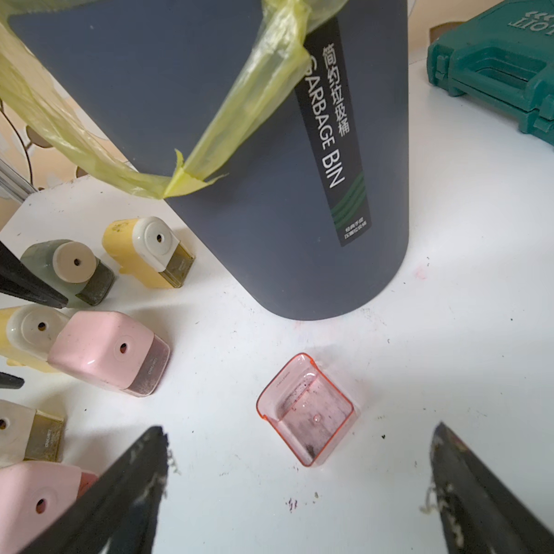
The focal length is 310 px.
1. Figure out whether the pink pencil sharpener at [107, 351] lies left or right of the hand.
left
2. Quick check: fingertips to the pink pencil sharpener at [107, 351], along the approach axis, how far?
15.2 cm
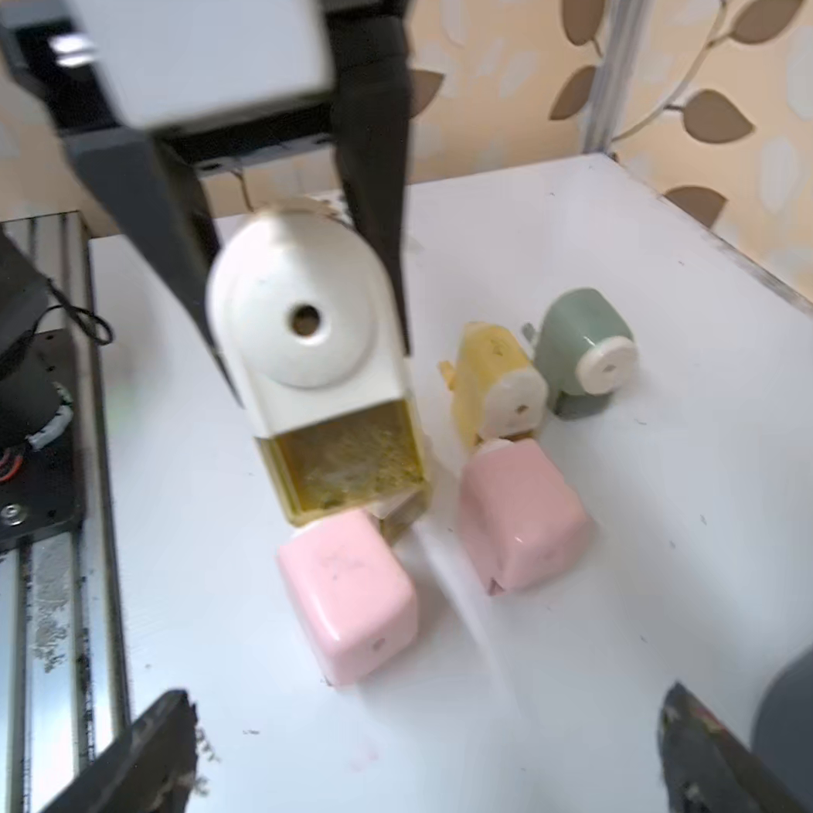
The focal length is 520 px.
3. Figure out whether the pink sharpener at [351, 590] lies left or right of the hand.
left
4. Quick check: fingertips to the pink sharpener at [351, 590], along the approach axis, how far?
13.3 cm
